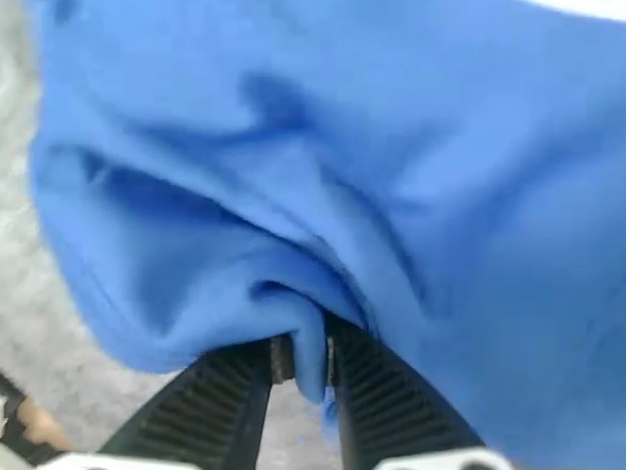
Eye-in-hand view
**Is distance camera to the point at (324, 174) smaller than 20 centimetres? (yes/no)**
yes

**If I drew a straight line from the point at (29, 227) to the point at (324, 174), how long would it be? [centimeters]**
9.4 centimetres

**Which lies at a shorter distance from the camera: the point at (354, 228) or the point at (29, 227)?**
the point at (354, 228)

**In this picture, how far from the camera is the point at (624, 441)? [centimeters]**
13.5 centimetres

